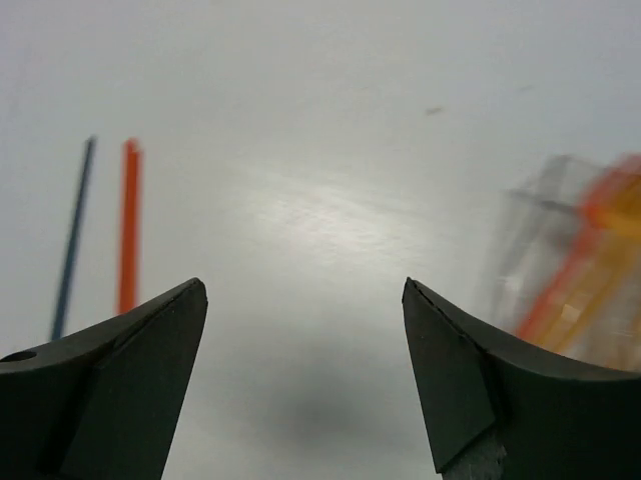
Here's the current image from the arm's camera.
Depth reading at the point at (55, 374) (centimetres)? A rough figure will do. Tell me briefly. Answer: The camera is 7 cm from the point at (55, 374).
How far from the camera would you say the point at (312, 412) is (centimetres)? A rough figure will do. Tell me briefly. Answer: Looks like 29 cm.
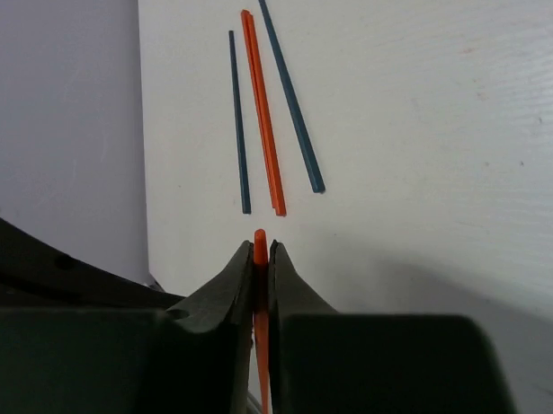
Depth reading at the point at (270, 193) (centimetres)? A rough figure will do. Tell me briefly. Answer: The camera is 31 cm from the point at (270, 193).
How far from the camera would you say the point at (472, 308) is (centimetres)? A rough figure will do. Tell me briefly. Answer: Looks like 16 cm.
